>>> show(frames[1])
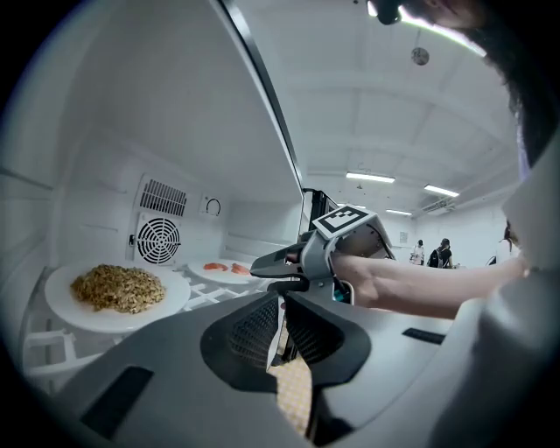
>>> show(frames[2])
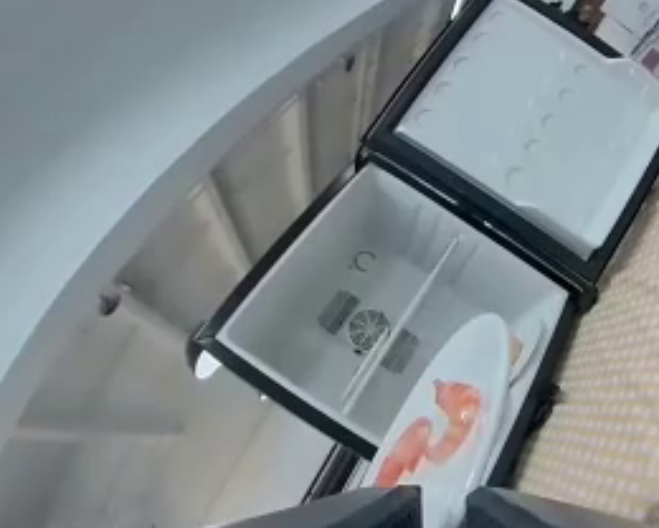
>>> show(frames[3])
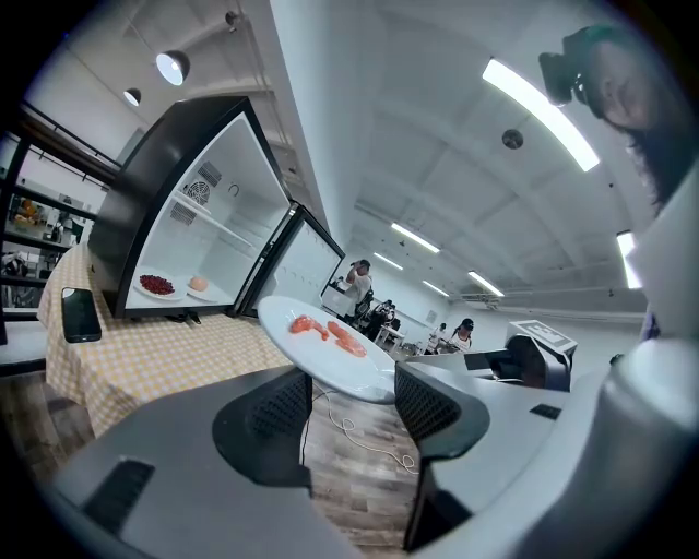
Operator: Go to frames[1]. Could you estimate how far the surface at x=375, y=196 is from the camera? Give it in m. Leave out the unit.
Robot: 4.64
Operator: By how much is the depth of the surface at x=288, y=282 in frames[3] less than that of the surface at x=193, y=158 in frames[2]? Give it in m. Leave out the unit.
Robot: 1.04
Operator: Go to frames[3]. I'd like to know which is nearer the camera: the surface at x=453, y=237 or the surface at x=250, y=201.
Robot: surface at x=250, y=201
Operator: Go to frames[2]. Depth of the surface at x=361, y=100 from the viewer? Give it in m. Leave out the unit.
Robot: 4.82
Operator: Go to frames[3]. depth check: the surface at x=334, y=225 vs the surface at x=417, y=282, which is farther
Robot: surface at x=417, y=282
